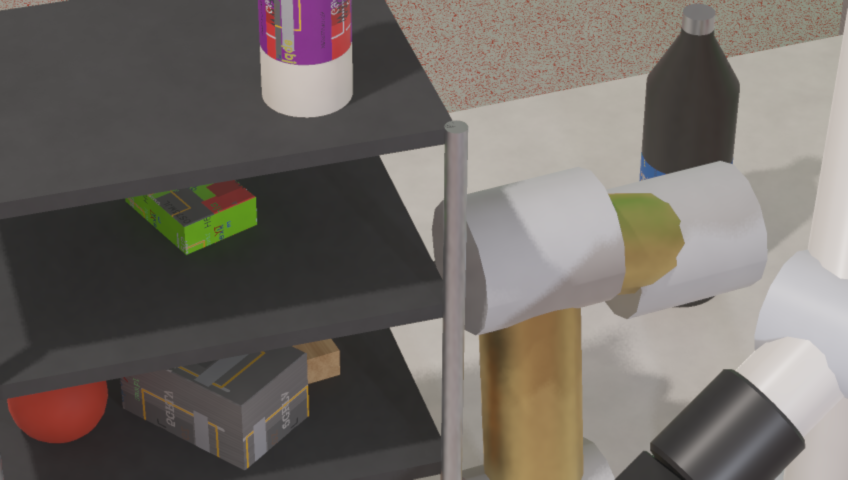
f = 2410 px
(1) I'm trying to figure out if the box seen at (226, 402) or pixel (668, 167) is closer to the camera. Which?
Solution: the box seen at (226, 402)
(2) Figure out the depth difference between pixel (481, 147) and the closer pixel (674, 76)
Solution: 1.2ft
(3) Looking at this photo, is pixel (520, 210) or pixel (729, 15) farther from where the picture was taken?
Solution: pixel (729, 15)
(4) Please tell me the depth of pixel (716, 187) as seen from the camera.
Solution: 6.0ft
